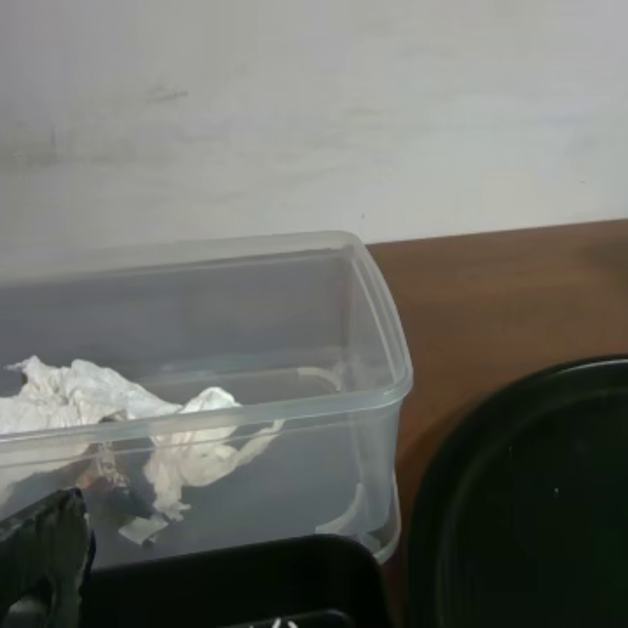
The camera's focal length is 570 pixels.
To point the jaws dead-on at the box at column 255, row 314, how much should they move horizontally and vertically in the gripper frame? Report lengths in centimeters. Left: 8.2 cm, down: 10.6 cm
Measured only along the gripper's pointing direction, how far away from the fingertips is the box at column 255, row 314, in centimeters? 29.3 cm
